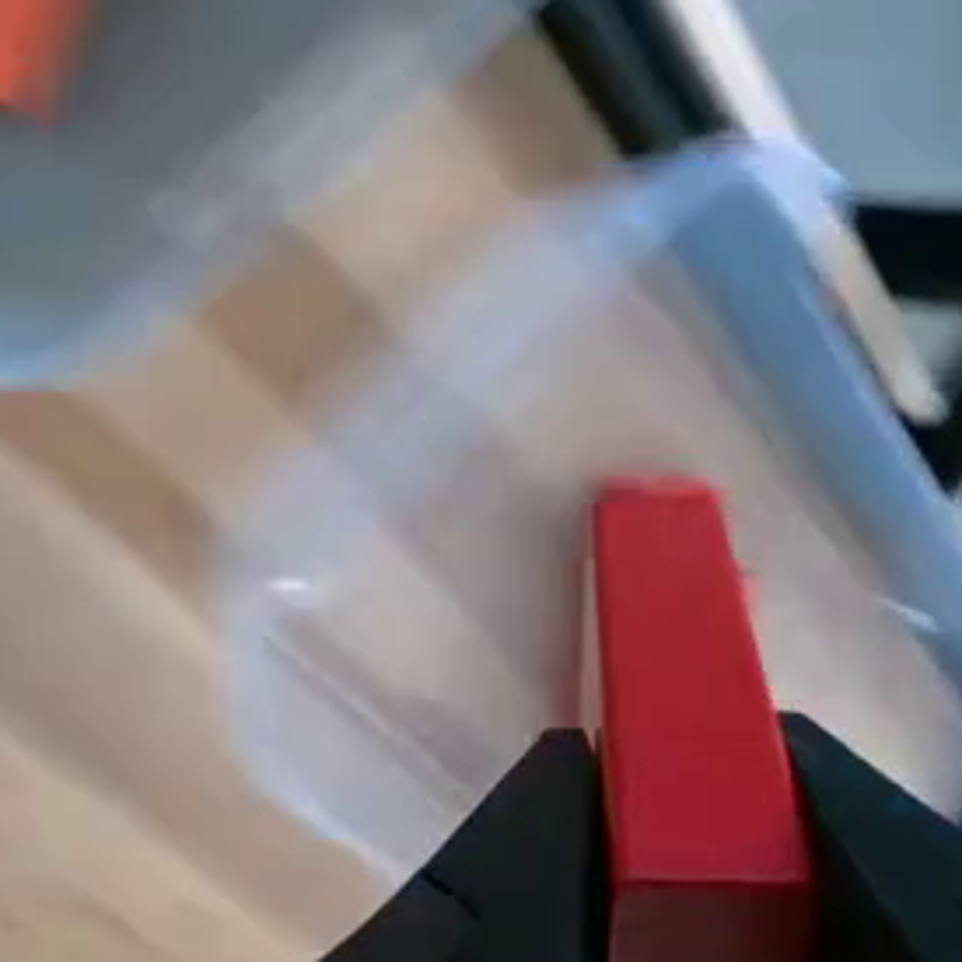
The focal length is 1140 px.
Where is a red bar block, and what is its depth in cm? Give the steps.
Pixel: (704, 820)
Endpoints: (611, 814), (800, 812)
Apparent span = √((800 - 611)² + (814 - 812)²) = 189 px
True span ≈ 1.4 cm
Depth = focal length · true span / apparent span = 1140 · 1.4 / 189 = 8.4 cm
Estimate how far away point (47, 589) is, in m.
0.235
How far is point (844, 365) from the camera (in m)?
0.239
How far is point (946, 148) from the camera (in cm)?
134.7
